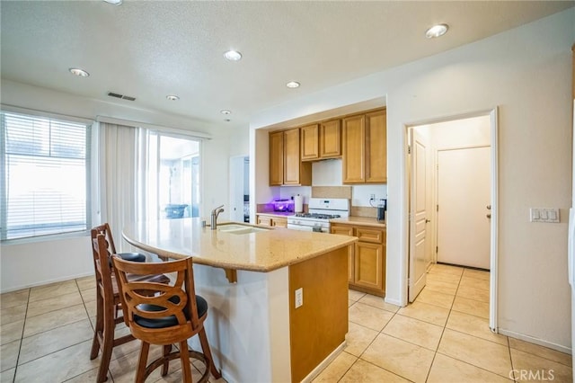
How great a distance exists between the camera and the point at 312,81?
3191mm

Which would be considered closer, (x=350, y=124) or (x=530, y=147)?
(x=530, y=147)

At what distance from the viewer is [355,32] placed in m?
2.18

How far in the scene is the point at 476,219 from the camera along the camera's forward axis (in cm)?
406

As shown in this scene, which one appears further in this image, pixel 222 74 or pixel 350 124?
pixel 350 124

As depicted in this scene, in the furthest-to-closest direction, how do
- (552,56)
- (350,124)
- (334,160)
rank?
1. (334,160)
2. (350,124)
3. (552,56)

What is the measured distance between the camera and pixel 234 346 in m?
1.66

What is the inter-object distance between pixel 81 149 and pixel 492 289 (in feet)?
18.3

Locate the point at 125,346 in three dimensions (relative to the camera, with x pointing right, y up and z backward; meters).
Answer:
(-1.42, -1.36, -2.15)

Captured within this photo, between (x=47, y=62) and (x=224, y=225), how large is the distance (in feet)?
8.58

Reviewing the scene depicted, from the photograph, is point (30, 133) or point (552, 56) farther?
point (30, 133)

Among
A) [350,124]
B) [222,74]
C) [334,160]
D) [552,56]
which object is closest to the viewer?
[552,56]

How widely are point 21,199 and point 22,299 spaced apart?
1.32 metres

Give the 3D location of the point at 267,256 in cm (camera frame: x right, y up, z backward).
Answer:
(-12, -39, -146)

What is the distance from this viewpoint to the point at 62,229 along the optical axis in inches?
145

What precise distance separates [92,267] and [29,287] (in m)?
0.71

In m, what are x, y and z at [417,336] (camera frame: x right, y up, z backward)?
(1.19, -1.33, -2.24)

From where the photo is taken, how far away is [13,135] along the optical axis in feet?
10.8

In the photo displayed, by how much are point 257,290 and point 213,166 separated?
4.38m

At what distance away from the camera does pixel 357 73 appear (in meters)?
2.95

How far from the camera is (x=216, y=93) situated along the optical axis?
3.60m

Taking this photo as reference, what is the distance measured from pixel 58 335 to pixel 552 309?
4.36 metres

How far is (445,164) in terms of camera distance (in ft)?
14.2
